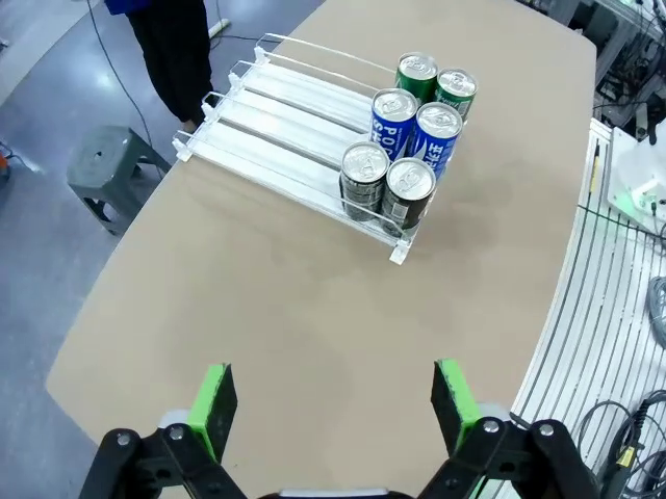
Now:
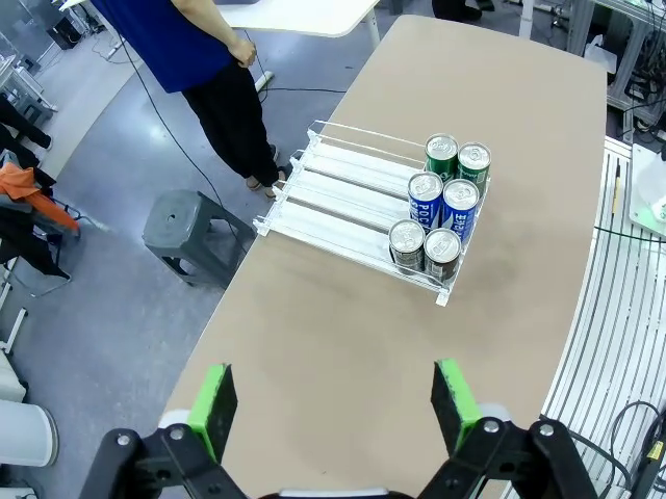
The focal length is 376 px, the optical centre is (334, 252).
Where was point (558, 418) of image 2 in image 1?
[520, 413]
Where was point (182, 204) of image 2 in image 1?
[111, 141]
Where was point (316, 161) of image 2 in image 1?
[260, 82]
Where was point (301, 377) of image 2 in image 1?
[211, 340]
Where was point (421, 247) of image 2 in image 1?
[383, 179]
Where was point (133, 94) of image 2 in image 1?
[84, 31]
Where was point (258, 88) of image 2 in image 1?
[212, 34]
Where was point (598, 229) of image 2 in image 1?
[577, 204]
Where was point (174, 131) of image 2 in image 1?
[118, 70]
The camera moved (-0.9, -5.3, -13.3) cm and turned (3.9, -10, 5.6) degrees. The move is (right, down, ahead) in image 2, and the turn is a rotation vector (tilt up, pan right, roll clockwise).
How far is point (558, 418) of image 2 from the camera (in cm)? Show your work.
Same point in image 1: (520, 413)
Lens distortion: too large to triangulate
Estimated depth ≈ 57.9 cm
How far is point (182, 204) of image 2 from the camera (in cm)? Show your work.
Same point in image 1: (111, 141)
Lens distortion: too large to triangulate
Estimated depth ≈ 139.3 cm
